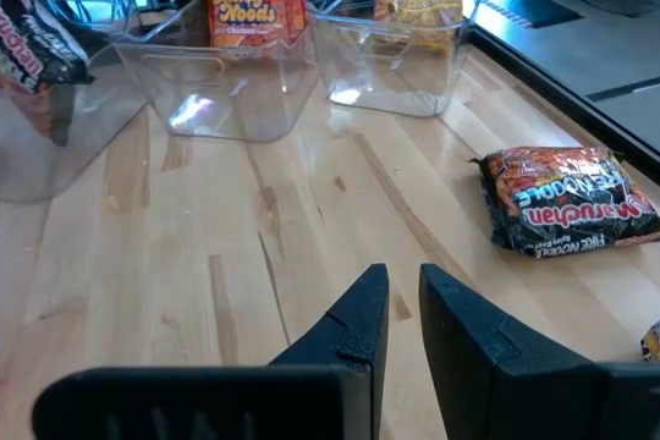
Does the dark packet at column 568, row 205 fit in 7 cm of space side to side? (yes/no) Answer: No
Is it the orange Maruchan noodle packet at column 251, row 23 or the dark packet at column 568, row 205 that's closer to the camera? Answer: The dark packet is nearer.
